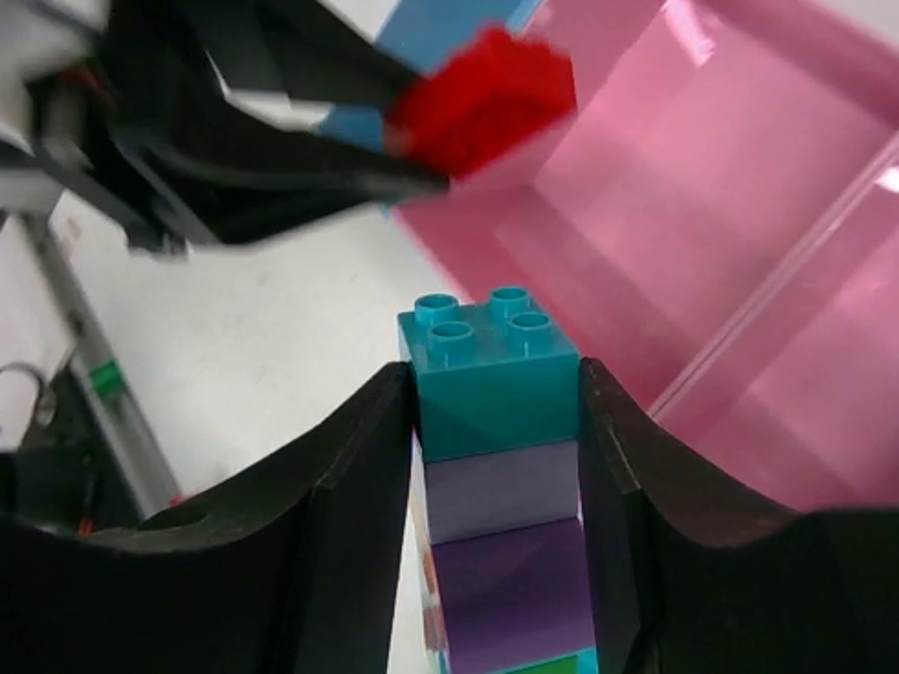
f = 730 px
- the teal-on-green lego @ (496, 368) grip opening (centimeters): 3.1
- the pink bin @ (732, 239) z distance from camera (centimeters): 31.2
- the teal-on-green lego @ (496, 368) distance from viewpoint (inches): 5.3
